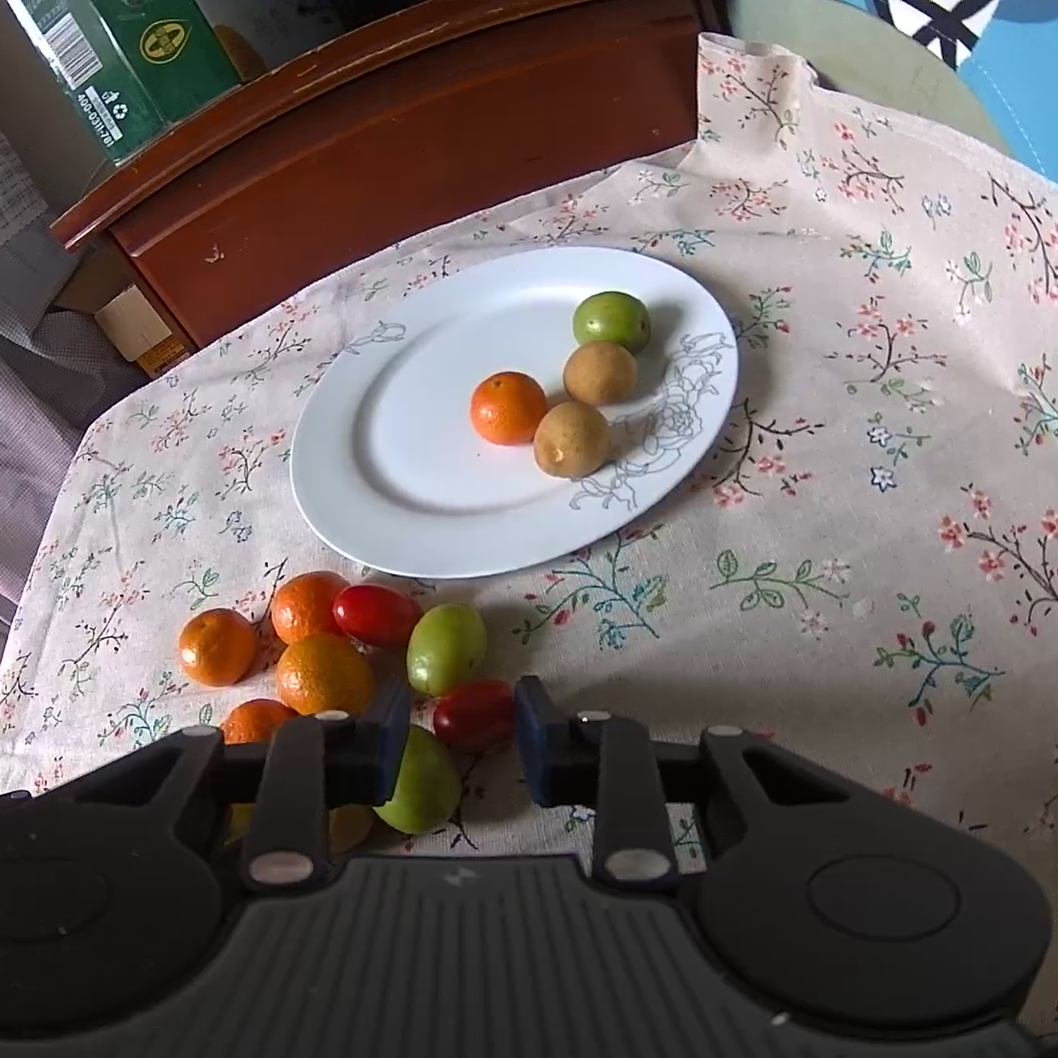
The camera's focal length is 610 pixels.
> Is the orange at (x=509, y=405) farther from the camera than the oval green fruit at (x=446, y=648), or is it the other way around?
That's the orange.
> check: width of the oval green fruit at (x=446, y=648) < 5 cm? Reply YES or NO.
YES
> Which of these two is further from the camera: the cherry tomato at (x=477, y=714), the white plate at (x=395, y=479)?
The white plate, by depth.
